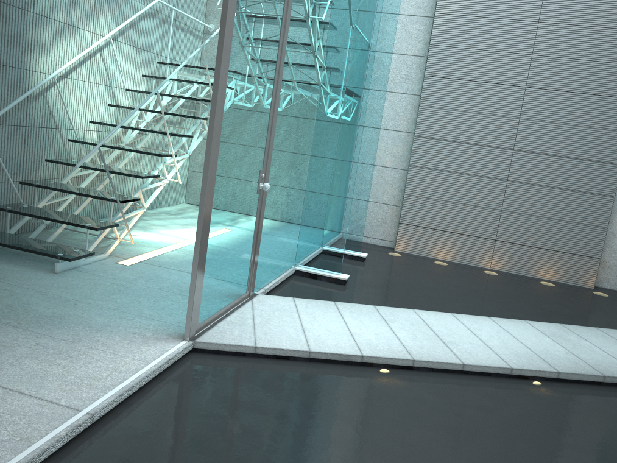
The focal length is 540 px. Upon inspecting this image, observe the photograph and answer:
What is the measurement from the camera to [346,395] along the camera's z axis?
2.43 meters

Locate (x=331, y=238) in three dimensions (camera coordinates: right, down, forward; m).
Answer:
(0.18, 0.05, 4.21)

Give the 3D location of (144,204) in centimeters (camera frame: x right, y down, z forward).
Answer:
(-125, -21, 411)

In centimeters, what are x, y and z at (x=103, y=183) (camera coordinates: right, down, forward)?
(-156, -37, 409)

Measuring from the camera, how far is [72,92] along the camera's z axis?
4.33 meters

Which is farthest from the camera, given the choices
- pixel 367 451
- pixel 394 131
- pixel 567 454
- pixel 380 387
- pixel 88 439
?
pixel 394 131

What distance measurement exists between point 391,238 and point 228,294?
10.8 ft

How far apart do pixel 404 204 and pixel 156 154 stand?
108 inches

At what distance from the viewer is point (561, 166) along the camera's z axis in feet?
17.3

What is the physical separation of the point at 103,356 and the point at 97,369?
12 centimetres

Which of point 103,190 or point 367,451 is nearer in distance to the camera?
point 367,451

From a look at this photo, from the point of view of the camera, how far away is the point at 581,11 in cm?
504

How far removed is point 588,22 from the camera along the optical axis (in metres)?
5.05

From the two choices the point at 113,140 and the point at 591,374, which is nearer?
the point at 591,374

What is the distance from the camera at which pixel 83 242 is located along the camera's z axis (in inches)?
162

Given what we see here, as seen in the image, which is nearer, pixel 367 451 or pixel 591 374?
pixel 367 451

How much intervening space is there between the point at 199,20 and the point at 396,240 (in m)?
3.34

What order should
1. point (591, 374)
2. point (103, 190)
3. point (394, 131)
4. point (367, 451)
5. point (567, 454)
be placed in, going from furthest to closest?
point (394, 131) → point (103, 190) → point (591, 374) → point (567, 454) → point (367, 451)

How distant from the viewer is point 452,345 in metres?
3.07

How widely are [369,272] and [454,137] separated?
5.90 ft

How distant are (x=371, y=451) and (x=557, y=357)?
5.29 ft

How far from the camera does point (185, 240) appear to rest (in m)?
4.63

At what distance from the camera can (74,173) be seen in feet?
13.8
